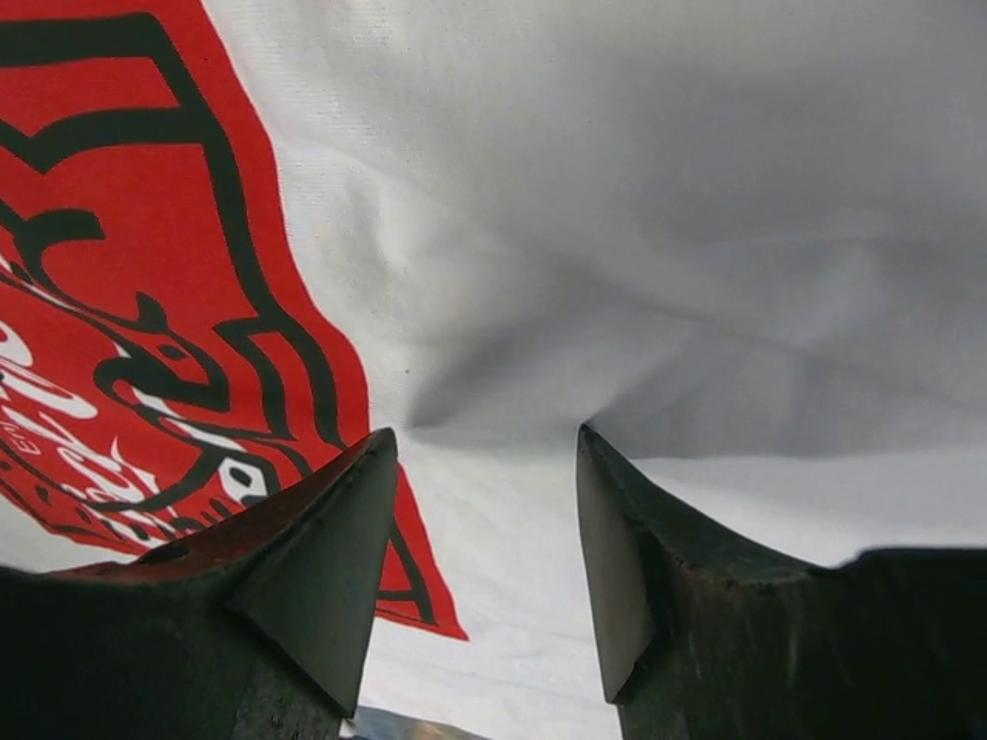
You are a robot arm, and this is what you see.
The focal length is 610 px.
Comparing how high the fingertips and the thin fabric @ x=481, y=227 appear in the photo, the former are lower.
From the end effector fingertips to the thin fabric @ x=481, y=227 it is 2 in.
